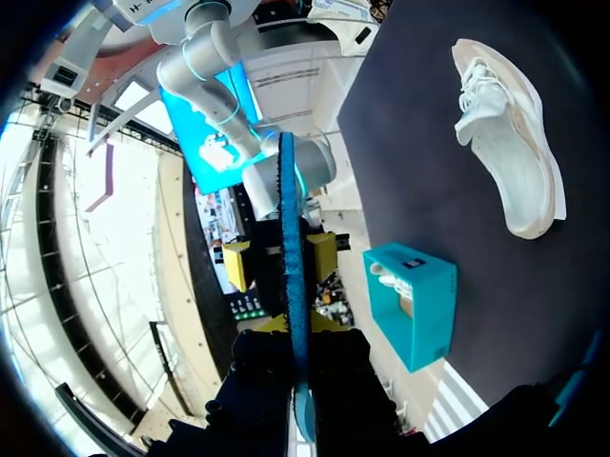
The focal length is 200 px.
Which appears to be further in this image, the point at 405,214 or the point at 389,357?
the point at 389,357

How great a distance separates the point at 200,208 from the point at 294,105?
188.40 inches

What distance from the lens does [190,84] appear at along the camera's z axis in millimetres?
295

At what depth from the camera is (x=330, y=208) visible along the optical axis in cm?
599.7

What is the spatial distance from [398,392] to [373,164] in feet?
15.27

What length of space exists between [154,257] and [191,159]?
496.4 centimetres

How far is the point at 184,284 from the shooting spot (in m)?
5.13

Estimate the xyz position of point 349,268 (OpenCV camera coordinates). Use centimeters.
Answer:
(139.4, 106.3, 588.2)

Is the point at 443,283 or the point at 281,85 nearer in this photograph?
the point at 443,283

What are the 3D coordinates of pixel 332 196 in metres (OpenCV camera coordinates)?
(0.803, -1.012, 5.424)

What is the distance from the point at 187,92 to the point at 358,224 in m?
4.01

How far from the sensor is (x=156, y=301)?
14.418ft

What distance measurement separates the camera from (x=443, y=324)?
388 mm

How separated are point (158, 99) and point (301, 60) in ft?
4.74

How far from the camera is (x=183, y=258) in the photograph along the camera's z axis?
5.27 meters

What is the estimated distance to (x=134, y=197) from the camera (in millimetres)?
3842

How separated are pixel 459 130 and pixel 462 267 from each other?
1.157ft

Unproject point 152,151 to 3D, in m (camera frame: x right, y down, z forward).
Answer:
(-4.423, -2.416, 4.376)

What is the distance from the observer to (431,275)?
38.1 cm

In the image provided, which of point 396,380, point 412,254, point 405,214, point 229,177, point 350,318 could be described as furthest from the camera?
point 350,318

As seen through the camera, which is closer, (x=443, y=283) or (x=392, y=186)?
(x=443, y=283)

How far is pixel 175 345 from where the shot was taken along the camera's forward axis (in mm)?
4495

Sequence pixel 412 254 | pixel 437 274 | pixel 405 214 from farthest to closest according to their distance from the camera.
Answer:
pixel 405 214, pixel 412 254, pixel 437 274
